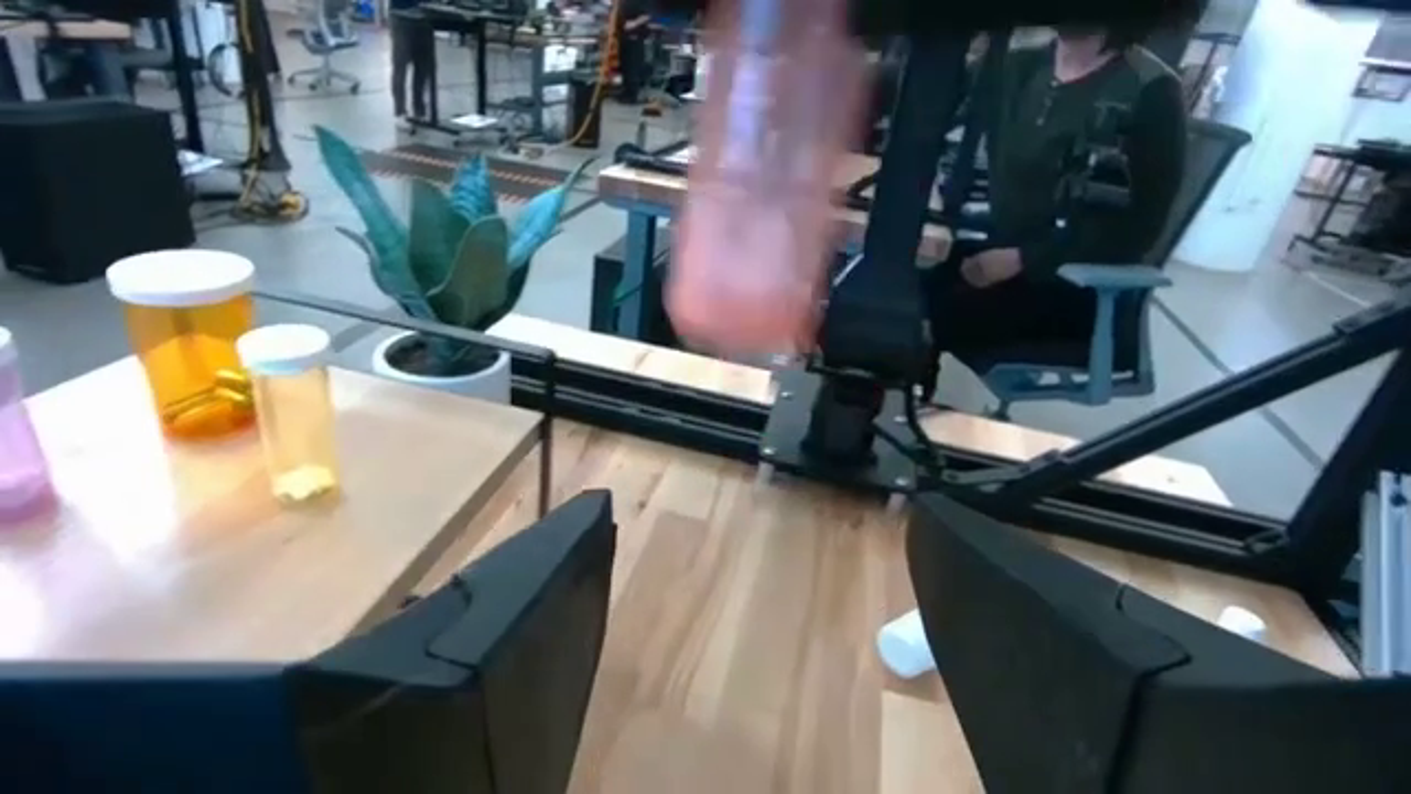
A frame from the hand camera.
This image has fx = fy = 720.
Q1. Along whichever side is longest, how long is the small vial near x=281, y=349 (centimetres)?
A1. 6.5 cm

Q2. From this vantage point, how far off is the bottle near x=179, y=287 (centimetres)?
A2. 26.3 cm

